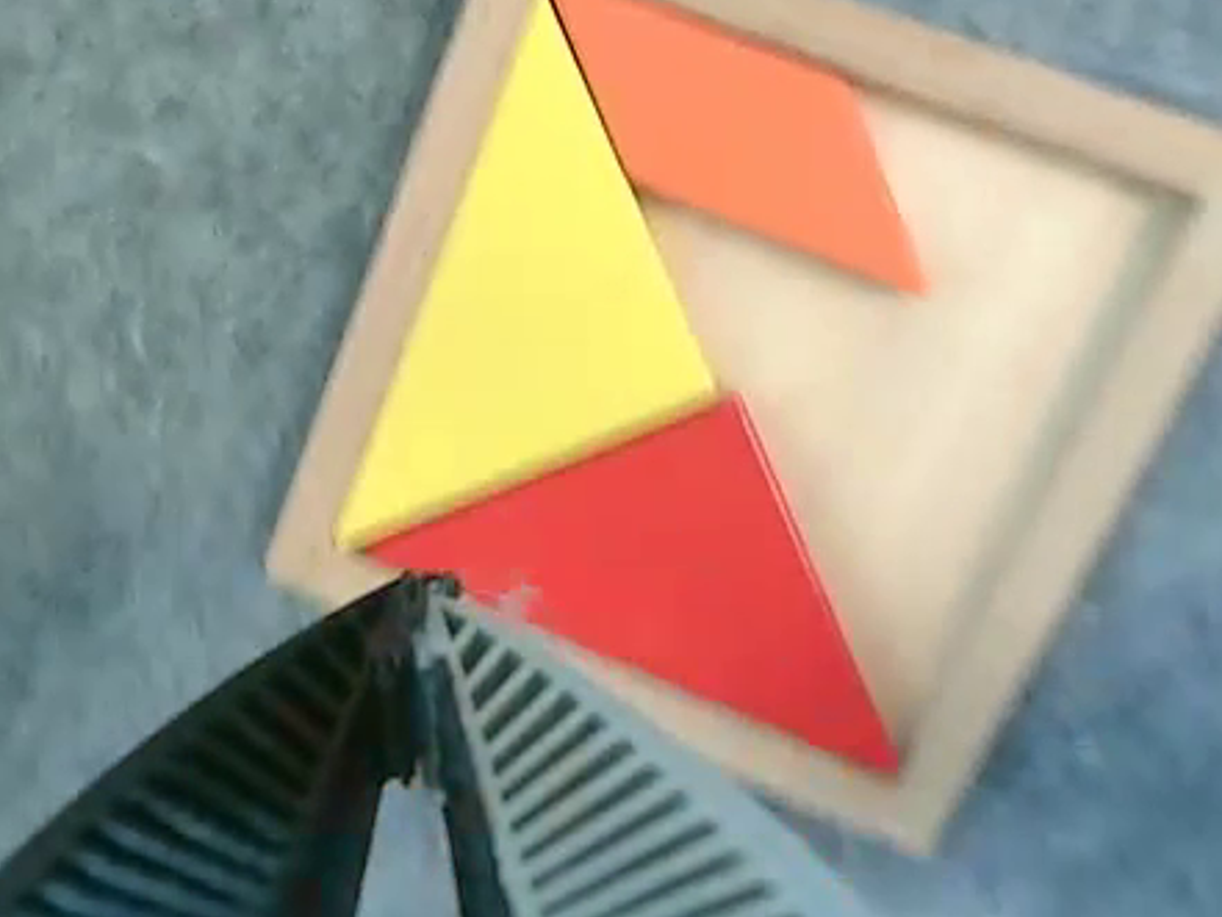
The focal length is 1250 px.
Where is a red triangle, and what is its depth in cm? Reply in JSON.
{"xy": [663, 563], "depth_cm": 20.6}
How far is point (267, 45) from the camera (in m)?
0.213
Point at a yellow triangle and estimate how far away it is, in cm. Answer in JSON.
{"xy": [525, 342], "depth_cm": 20.4}
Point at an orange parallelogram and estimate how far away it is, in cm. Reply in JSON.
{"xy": [732, 134], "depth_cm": 19.5}
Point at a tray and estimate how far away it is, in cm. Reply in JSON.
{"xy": [1087, 491], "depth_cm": 19.9}
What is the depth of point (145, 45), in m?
0.217
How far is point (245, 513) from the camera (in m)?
0.228
